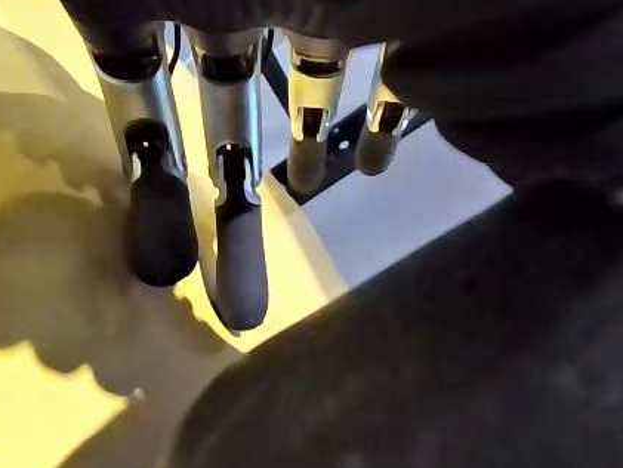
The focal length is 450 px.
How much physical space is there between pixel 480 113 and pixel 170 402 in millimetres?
92

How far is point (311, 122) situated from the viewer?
0.458ft

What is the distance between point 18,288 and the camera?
0.098m

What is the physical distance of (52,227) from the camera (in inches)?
4.60

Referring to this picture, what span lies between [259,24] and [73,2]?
0.032 meters

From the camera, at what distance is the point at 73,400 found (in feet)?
0.291

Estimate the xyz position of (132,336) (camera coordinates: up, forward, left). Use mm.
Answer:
(-27, 119, 47)

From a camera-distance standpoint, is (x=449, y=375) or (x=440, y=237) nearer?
(x=449, y=375)

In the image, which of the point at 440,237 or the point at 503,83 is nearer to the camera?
the point at 503,83

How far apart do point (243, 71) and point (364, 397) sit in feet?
0.264

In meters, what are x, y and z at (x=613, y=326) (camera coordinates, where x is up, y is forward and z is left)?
(-0.011, 0.051, -0.036)

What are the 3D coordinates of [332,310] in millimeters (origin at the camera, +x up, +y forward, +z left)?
(-14, 82, -4)

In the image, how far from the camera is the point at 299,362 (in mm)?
72

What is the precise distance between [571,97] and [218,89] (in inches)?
3.12

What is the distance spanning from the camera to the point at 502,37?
57 millimetres

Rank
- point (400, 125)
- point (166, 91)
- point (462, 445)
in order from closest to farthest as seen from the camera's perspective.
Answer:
point (462, 445)
point (166, 91)
point (400, 125)

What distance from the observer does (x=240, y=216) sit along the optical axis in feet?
0.429

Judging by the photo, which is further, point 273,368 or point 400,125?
point 400,125

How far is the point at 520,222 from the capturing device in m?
0.072

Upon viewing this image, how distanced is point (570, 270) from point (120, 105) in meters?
0.101

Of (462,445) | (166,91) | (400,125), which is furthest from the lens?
(400,125)

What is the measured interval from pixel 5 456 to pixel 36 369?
19 mm

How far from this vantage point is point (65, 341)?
10.2cm
